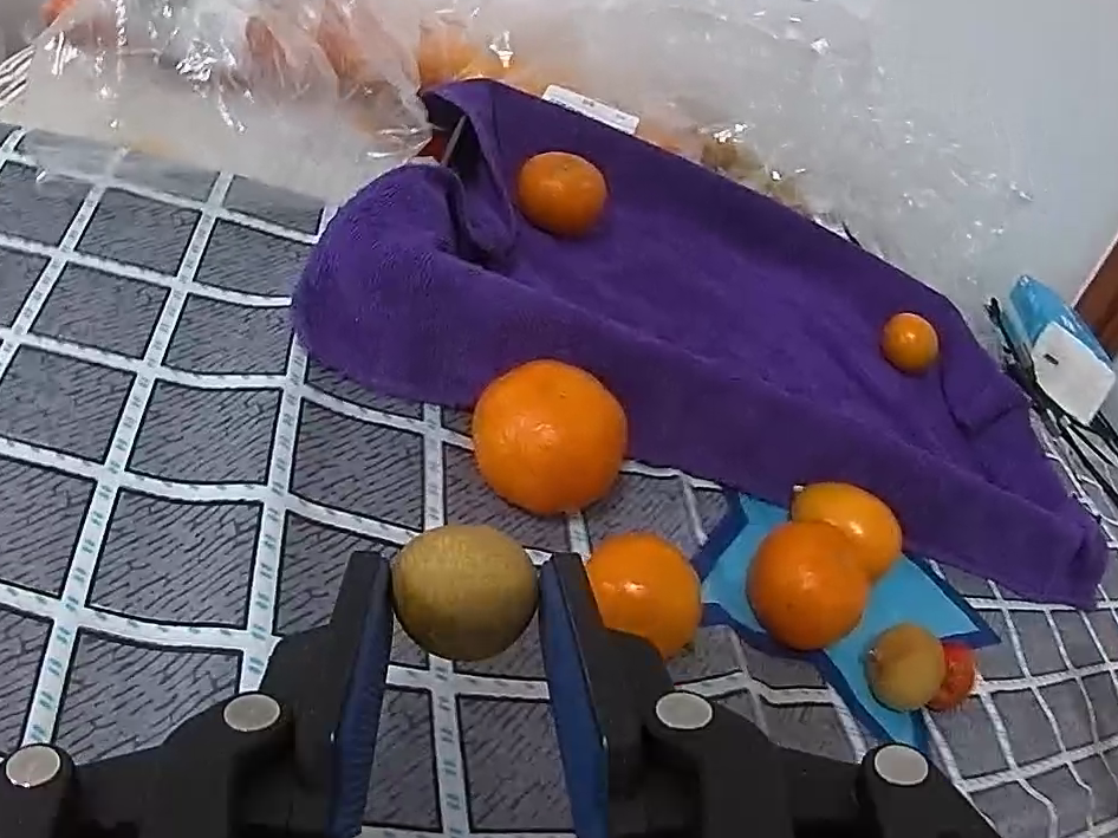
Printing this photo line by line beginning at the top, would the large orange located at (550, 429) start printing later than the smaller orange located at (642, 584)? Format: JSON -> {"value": "no"}
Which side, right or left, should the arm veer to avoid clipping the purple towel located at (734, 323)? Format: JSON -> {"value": "left"}
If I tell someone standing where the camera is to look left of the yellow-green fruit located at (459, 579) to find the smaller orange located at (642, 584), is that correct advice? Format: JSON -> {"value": "no"}
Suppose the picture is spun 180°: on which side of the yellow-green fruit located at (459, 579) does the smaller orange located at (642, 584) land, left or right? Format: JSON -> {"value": "left"}
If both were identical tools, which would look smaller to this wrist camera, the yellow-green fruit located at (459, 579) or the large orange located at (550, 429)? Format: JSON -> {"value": "the large orange"}
